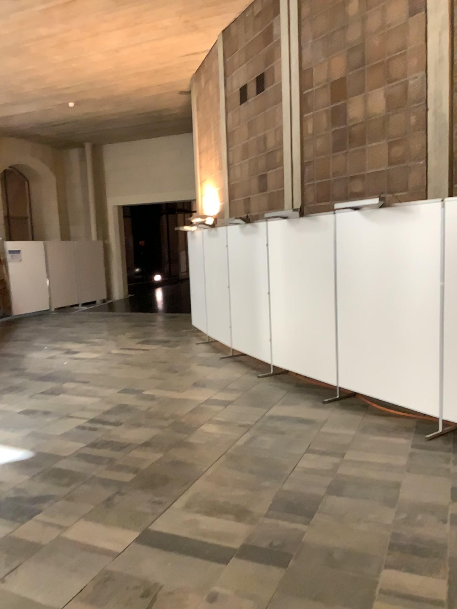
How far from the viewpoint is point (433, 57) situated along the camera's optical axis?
14.0ft

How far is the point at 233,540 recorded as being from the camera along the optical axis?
2871mm

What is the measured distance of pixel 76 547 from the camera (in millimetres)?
2857

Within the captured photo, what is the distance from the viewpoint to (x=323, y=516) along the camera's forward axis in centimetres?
306

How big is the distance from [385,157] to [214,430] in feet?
10.00

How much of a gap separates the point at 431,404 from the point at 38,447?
3.34 meters

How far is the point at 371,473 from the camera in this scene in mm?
3572

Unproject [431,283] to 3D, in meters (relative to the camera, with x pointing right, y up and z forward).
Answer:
(1.68, 0.12, 4.20)

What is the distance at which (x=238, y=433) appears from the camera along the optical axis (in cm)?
440

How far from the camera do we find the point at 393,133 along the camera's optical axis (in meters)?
4.82

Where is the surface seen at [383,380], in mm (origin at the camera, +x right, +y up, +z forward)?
(1480, -788, 4820)

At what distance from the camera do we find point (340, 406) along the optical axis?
499cm

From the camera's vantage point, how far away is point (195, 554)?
9.04 feet

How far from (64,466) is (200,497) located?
119 cm

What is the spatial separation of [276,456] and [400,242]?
7.02ft

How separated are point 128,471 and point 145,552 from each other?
1012mm

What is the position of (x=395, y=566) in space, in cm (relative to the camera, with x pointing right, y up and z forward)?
(85, -136, 257)
